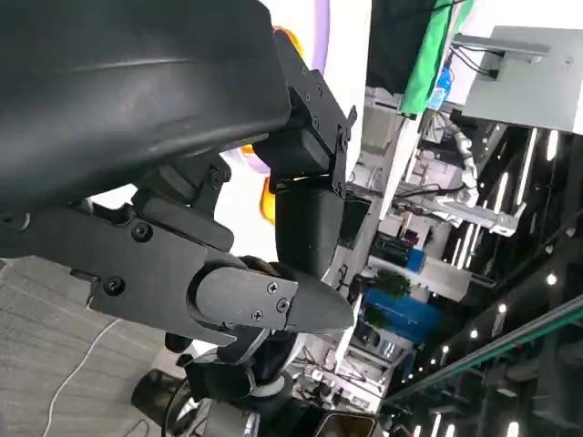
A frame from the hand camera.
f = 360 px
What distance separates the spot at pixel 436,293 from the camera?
5.40 meters
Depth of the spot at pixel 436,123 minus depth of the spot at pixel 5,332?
1.61 meters
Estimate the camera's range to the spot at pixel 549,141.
4.60 meters
